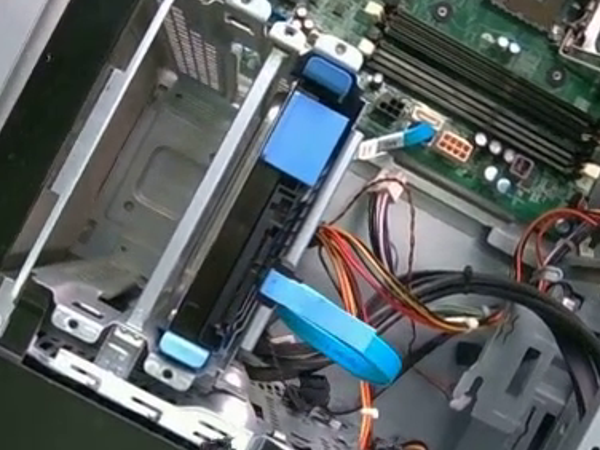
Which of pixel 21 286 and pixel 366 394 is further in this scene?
pixel 366 394

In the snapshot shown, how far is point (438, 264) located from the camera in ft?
1.236

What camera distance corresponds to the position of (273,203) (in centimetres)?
21.8

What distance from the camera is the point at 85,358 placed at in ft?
0.693

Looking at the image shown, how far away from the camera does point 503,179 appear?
36.0 centimetres

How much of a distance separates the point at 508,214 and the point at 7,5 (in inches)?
12.43

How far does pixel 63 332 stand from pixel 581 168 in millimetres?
284

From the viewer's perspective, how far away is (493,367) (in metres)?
0.325

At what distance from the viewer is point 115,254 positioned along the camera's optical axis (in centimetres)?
35.7

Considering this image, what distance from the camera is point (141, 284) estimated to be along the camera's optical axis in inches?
13.05

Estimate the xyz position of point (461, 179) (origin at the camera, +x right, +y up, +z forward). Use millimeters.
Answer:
(91, 26, 367)

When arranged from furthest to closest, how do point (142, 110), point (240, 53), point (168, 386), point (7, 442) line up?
1. point (142, 110)
2. point (240, 53)
3. point (168, 386)
4. point (7, 442)

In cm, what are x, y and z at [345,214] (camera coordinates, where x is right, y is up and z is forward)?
(2.6, 0.6, 37.0)

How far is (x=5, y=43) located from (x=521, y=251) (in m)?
0.315

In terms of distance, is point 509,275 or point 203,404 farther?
point 509,275

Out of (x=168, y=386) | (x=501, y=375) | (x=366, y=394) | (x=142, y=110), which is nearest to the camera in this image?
(x=168, y=386)

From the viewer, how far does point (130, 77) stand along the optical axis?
20.0cm

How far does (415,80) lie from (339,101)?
5.98 inches

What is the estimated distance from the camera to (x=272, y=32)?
0.214m

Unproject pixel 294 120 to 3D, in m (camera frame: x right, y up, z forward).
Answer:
(-0.002, 0.035, 0.215)

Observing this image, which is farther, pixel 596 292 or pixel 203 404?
pixel 596 292

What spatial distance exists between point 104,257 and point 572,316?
0.785 ft

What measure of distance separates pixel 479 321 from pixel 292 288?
0.583 feet
